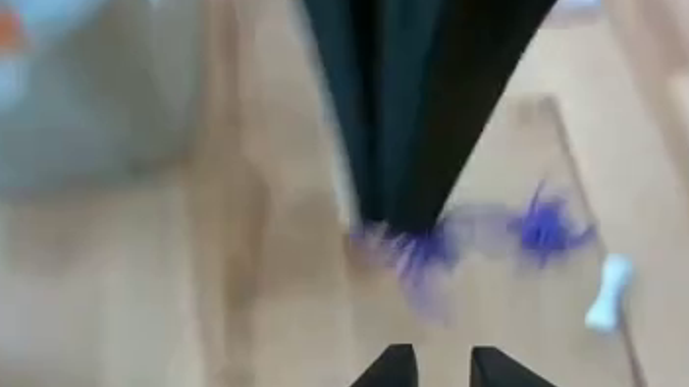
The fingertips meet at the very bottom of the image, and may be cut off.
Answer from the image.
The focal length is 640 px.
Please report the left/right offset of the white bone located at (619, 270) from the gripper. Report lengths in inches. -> Just about 2.6 inches right.
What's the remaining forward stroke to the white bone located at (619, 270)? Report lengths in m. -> That'd be 0.098 meters.
